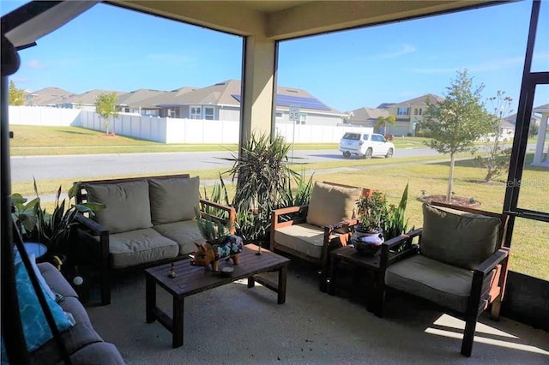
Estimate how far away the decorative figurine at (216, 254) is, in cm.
270.9
